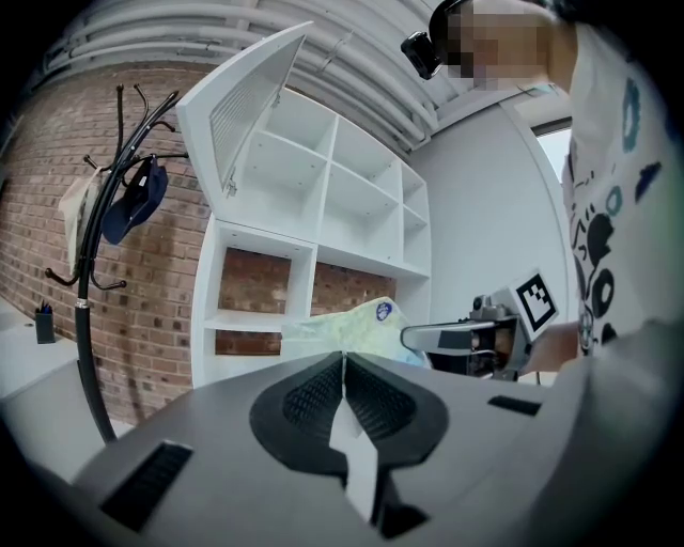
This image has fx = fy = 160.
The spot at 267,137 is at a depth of 407 millimetres.
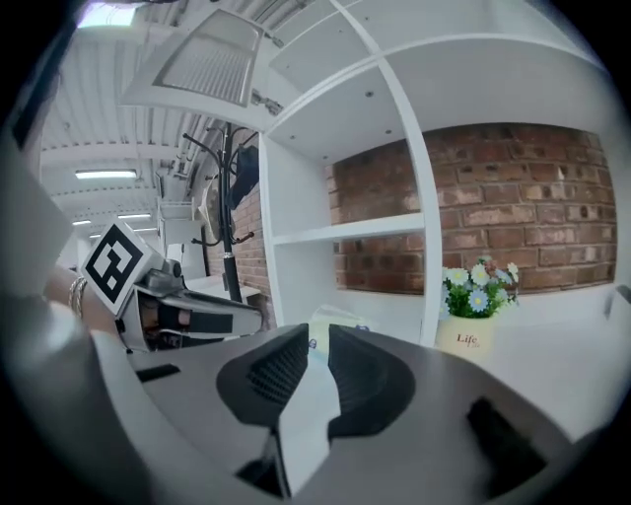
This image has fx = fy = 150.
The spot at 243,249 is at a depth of 1061 millimetres.
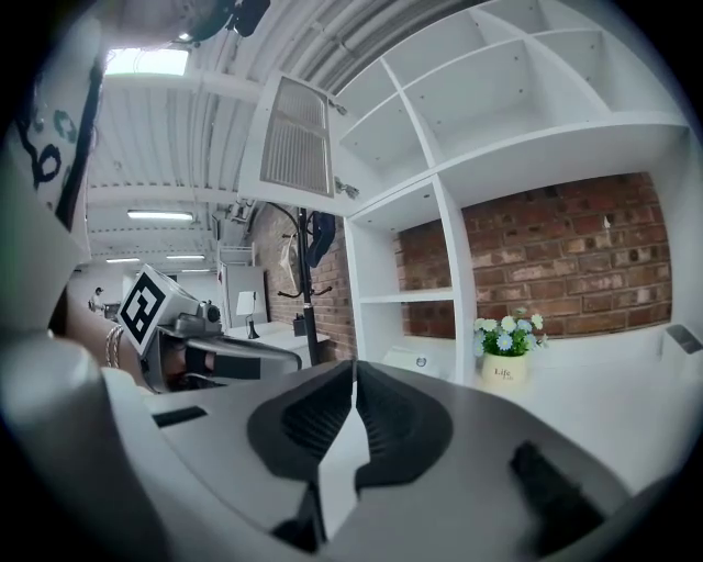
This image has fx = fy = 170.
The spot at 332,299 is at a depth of 1107 millimetres.
